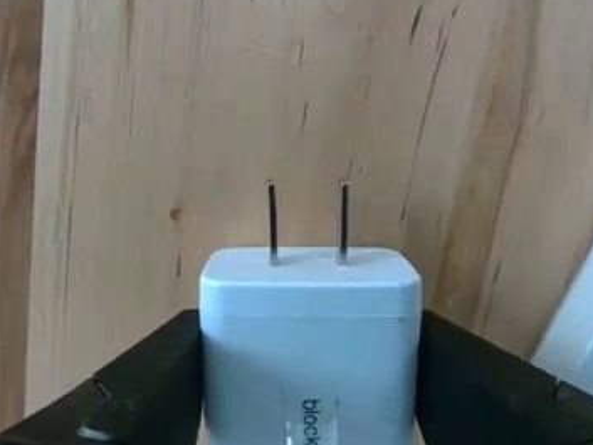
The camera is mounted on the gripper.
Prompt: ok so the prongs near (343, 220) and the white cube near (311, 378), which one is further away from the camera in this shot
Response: The prongs.

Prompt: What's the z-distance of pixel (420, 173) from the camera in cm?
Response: 11.4cm.

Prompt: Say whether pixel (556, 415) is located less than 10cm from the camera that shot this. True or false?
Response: True.

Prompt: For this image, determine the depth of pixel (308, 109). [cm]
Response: 11.1cm.

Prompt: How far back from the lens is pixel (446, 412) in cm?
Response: 8.7cm.

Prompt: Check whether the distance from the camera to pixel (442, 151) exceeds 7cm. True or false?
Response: True.

